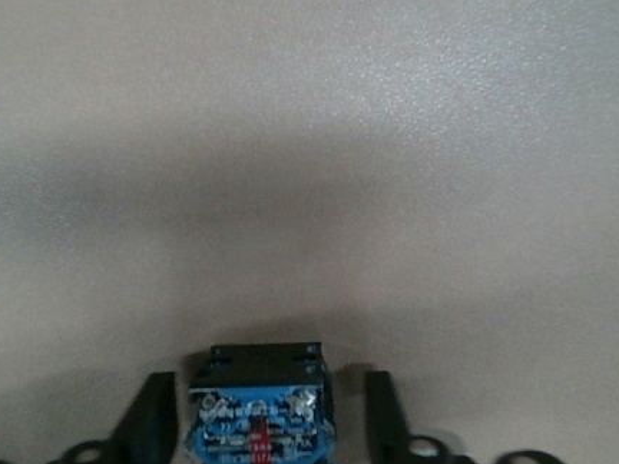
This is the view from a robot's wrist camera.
* **pixel (430, 166) depth (from camera):** 152 millimetres
* **pixel (358, 245) depth estimate:** 157 millimetres
* **range to pixel (406, 131):** 151 millimetres
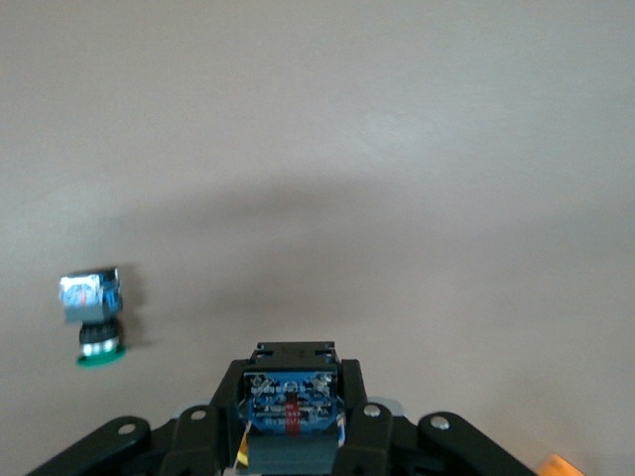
* **pixel (551, 138) depth (from camera):** 299 millimetres
* **pixel (158, 187) depth estimate:** 320 millimetres
* **range to pixel (170, 253):** 330 millimetres
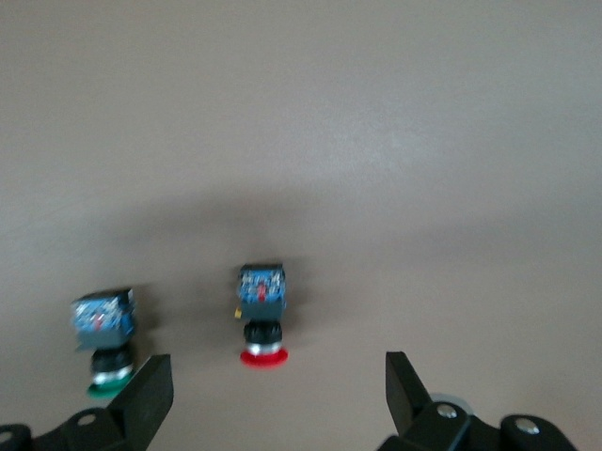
* **pixel (255, 173) depth (from camera):** 294 millimetres
* **pixel (380, 359) depth estimate:** 316 millimetres
* **range to pixel (117, 20):** 277 millimetres
